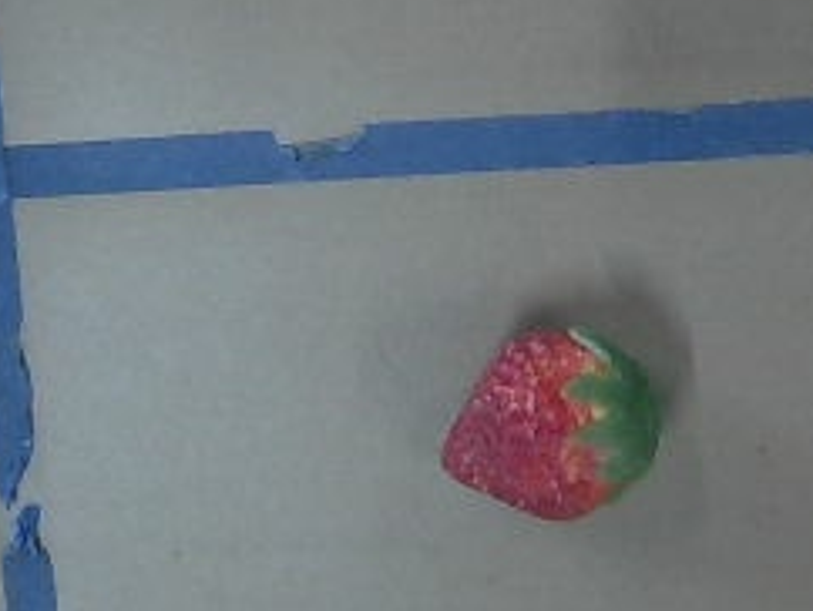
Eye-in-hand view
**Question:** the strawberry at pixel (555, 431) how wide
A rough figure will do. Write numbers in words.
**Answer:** Three centimetres

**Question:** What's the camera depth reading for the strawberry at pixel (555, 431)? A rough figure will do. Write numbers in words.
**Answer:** Twenty-five centimetres

